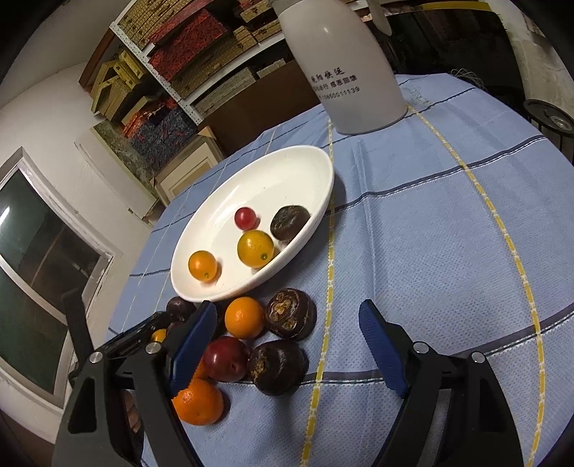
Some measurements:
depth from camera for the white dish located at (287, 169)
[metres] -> Estimated at 0.321 metres.
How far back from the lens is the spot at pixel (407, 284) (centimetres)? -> It's about 14.1 centimetres away.
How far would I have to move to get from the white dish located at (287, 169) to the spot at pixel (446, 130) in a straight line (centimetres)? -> They're about 23.9 centimetres apart.
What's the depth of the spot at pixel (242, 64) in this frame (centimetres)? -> Roughly 87.7 centimetres from the viewpoint.
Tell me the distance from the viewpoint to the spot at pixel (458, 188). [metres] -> It's 0.154 metres away.
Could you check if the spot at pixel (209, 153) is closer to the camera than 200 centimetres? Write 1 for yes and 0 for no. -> 1
